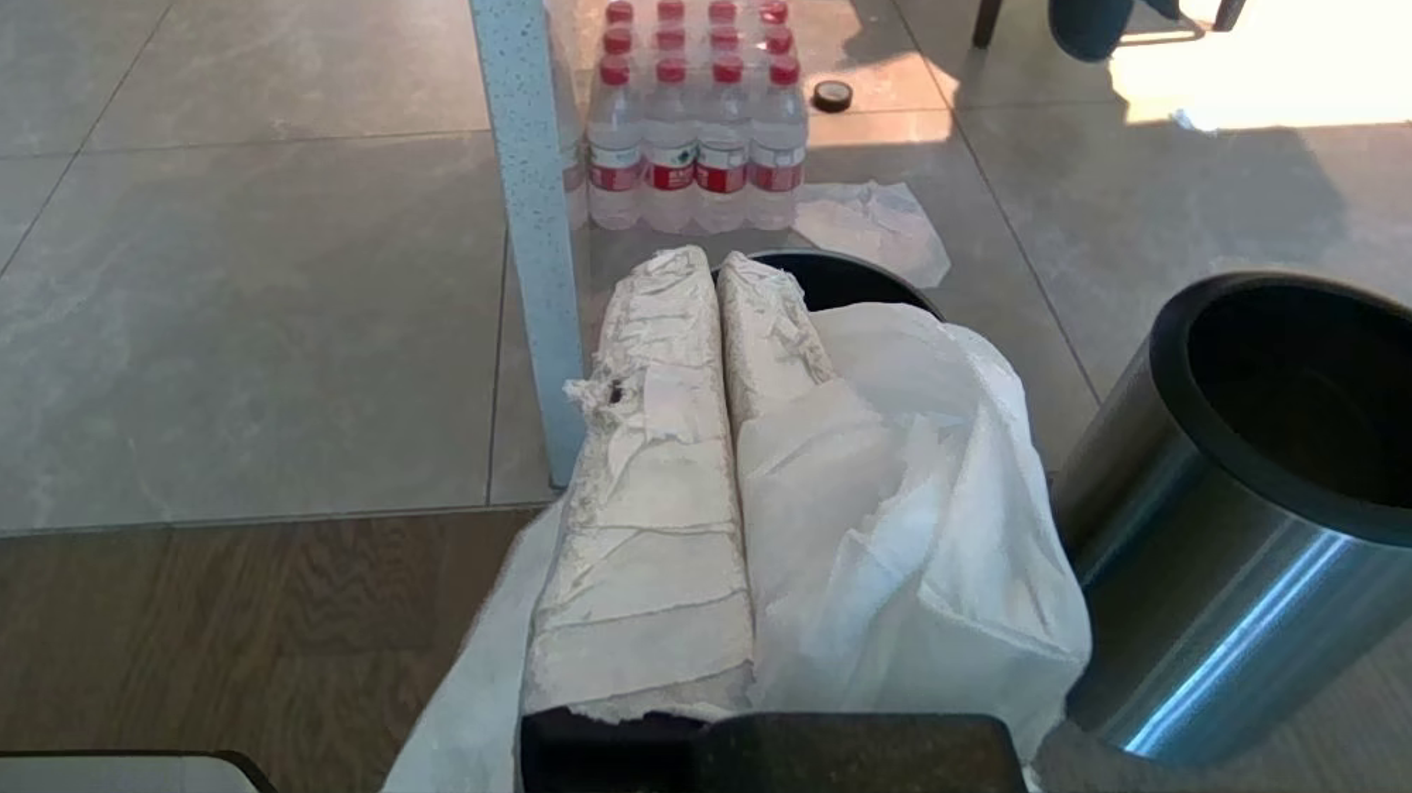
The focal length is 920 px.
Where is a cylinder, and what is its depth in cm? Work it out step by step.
Position in the image: (1291, 484)
Edges: (1135, 358), (1369, 646)
Span in pixels = sqrt((1369 - 1135)^2 + (646 - 358)^2) = 371 px
Real span ≈ 22.2 cm
Distance from the camera = focal length * real span / span in pixels = 920 * 22.2 / 371 = 55.1 cm
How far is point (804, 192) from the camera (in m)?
1.181
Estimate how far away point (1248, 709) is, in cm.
63.7
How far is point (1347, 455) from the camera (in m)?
0.628
